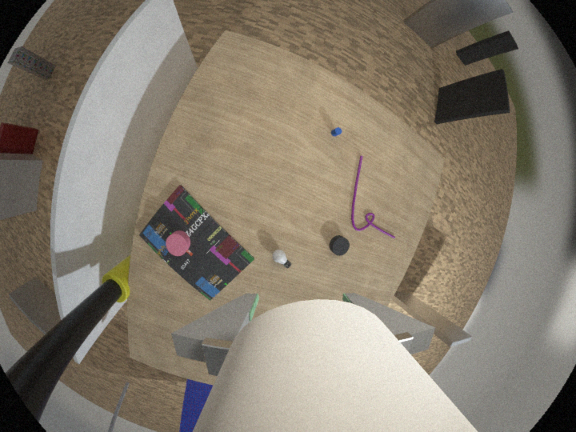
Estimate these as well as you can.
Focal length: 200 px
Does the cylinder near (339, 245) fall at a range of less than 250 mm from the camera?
no
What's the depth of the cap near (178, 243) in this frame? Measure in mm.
The camera is 374 mm from the cap near (178, 243).
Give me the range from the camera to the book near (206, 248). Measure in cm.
41.7 cm.
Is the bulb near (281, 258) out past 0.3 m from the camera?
yes
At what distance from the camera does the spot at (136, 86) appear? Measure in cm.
Close to 32.8 cm.
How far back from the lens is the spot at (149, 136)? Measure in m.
Looks like 0.521 m.
